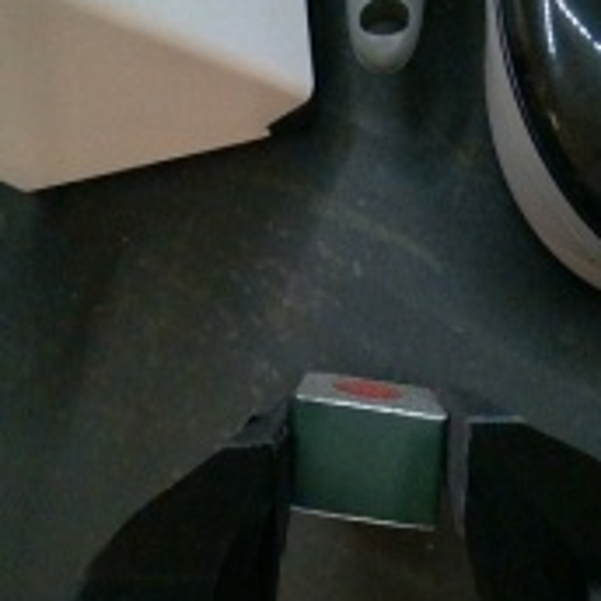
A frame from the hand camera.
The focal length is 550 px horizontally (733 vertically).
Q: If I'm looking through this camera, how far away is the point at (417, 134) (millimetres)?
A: Roughly 184 millimeters from the viewpoint.
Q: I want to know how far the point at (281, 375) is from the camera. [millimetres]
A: 188 millimeters or so.
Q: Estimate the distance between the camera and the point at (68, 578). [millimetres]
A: The camera is 200 millimeters from the point at (68, 578).
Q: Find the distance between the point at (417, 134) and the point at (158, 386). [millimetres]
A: ~111 millimeters
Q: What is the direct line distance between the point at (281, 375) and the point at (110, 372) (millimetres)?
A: Approximately 64 millimeters.
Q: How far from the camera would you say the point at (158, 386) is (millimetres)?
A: The camera is 198 millimeters from the point at (158, 386).
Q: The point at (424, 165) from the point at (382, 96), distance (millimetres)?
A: Somewhere around 23 millimeters.
